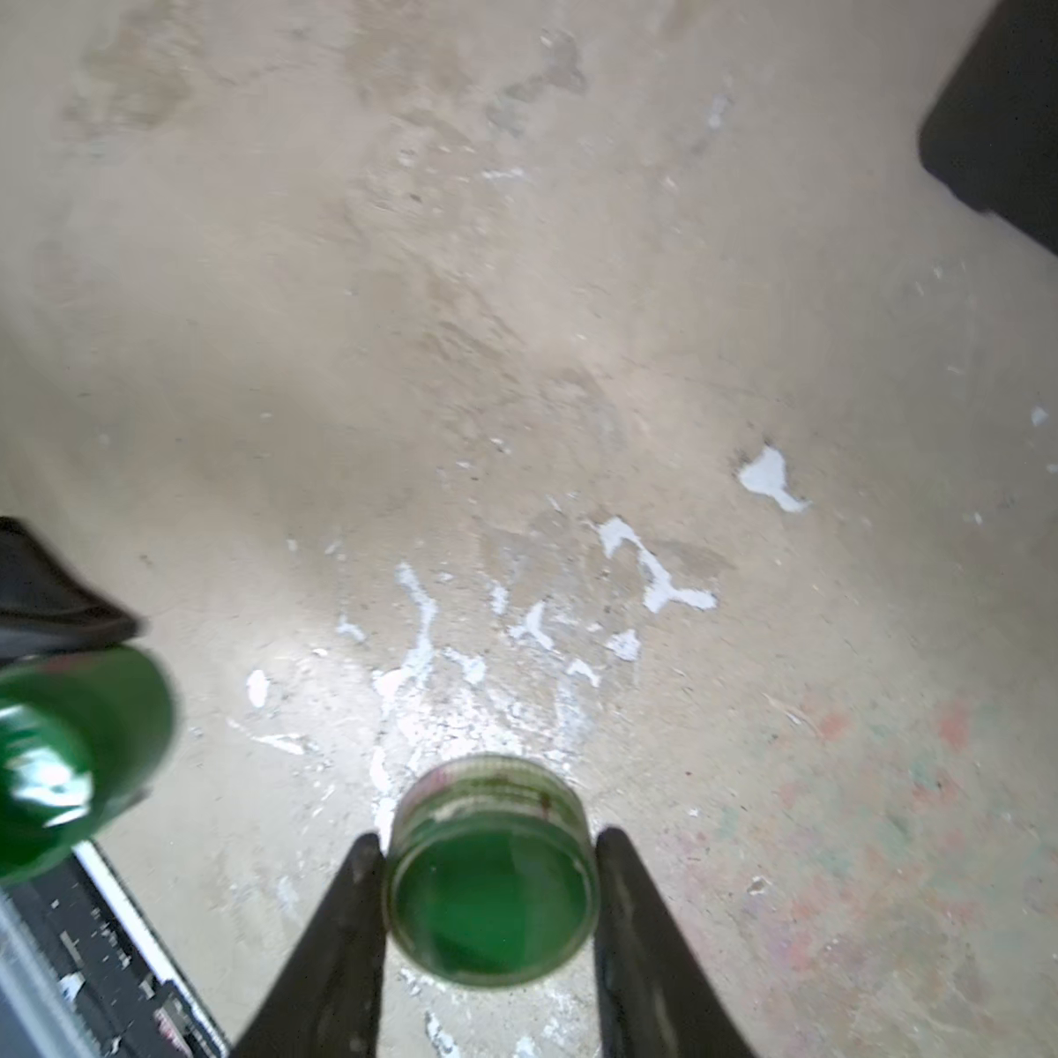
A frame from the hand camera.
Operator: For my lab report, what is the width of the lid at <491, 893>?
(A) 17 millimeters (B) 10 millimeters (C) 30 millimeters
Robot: C
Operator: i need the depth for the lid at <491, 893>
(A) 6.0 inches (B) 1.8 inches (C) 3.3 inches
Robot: C
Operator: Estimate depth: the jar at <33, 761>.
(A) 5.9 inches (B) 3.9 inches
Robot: B
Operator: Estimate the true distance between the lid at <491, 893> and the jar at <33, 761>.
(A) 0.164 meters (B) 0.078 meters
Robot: B
